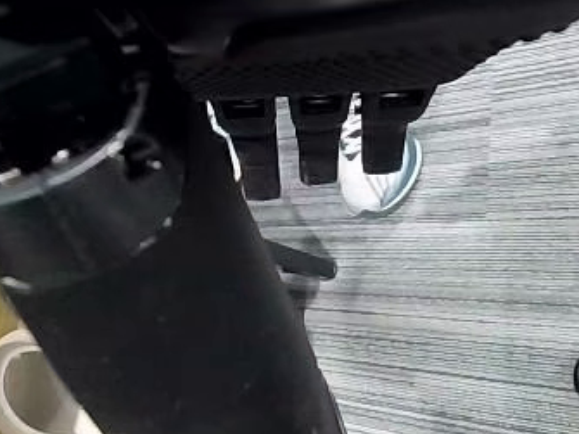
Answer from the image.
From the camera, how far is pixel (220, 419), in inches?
Somewhere near 3.6 in.
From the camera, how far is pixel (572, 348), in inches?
Somewhere near 22.3 in.
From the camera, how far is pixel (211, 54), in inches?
Somewhere near 2.5 in.
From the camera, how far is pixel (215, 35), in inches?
Somewhere near 2.3 in.
